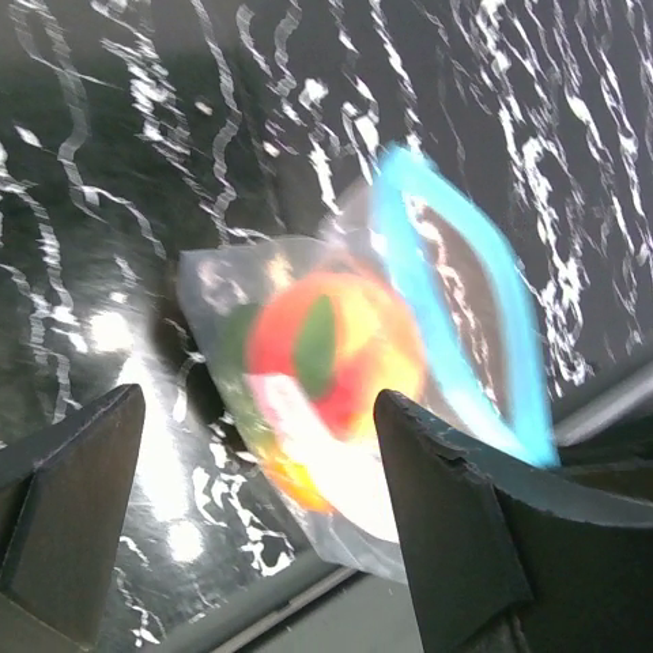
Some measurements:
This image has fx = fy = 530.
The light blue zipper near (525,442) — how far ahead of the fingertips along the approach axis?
0.011 m
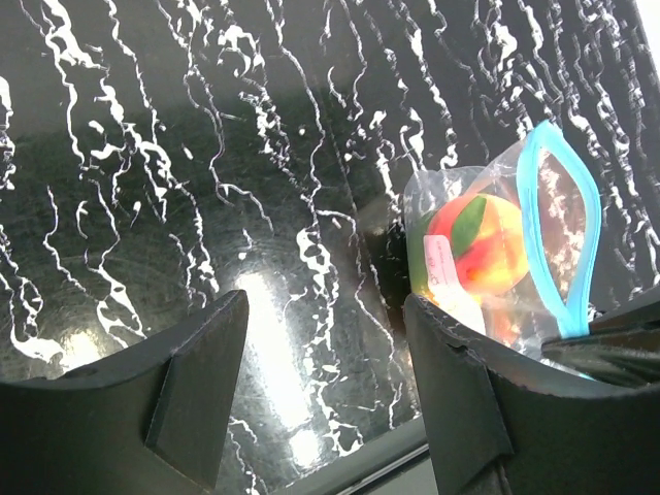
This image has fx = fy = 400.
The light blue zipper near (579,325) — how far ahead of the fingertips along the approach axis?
0.039 m
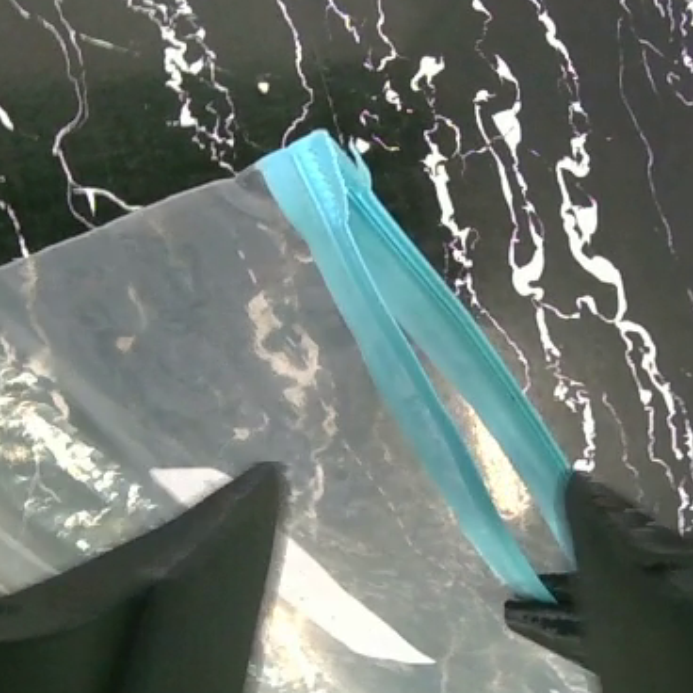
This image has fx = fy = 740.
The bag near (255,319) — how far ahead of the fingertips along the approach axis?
0.141 m
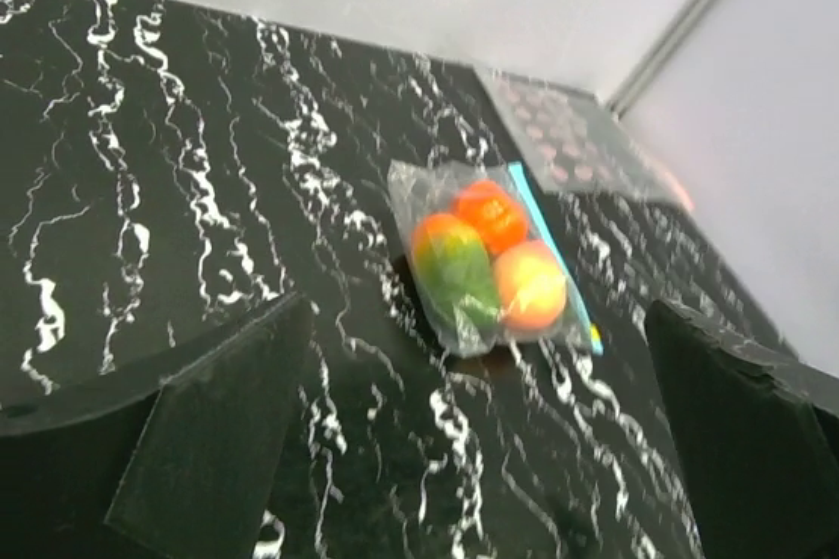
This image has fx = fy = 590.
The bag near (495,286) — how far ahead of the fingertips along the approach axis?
0.208 m
